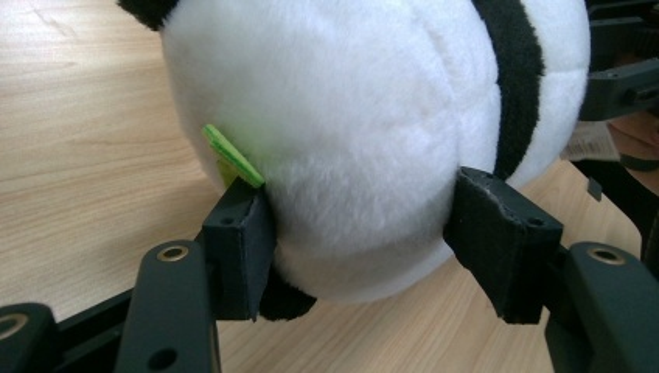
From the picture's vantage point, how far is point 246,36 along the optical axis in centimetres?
9.3

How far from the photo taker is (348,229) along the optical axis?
0.105 metres

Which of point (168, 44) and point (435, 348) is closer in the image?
point (168, 44)

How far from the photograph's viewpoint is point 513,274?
71mm

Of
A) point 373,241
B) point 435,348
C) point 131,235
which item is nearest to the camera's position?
point 373,241

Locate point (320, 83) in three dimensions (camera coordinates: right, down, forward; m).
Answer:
(-0.002, -0.028, 0.092)

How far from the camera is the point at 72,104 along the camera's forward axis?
188 mm

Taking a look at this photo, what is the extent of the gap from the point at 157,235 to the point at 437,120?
143 mm

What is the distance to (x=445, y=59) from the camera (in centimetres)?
10.0

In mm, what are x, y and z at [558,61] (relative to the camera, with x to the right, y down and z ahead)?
(87, -47, 126)

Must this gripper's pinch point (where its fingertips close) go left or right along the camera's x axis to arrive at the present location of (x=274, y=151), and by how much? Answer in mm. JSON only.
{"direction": "left", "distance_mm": 26}

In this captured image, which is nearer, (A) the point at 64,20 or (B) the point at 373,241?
(B) the point at 373,241

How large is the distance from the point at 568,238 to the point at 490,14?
0.332 m

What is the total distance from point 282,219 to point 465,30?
8.0 cm

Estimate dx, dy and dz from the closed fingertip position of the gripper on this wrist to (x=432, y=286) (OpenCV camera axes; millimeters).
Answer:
(61, 67, 120)

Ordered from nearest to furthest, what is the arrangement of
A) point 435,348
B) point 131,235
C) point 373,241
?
point 373,241 → point 131,235 → point 435,348

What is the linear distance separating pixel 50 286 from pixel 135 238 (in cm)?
3.6

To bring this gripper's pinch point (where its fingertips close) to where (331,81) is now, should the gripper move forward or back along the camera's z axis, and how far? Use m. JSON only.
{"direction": "back", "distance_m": 0.019}

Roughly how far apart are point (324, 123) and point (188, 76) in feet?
0.152

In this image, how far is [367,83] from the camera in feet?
0.305

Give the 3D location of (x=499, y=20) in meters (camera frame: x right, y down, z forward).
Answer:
(0.056, -0.055, 0.111)

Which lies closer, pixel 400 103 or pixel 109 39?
pixel 400 103

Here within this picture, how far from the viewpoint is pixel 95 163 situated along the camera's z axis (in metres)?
0.175

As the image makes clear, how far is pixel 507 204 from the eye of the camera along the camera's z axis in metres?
0.076

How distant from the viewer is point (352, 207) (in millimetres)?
103

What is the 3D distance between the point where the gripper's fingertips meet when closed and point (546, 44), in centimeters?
8.7

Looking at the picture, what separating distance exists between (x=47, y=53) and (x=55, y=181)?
9.3 centimetres
